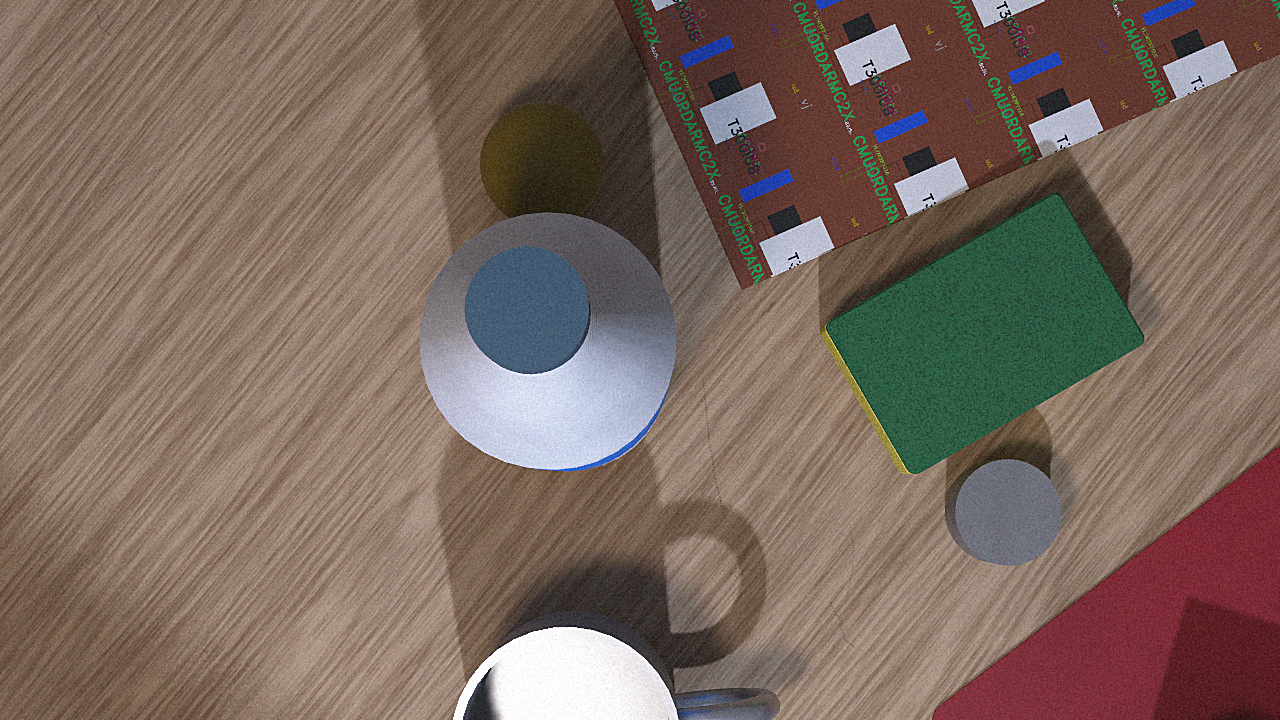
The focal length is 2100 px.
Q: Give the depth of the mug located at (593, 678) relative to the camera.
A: 0.796 meters.
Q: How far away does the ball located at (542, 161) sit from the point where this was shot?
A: 0.764 meters.
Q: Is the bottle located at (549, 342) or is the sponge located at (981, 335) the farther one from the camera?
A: The sponge.
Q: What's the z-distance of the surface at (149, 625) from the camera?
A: 0.801 meters.
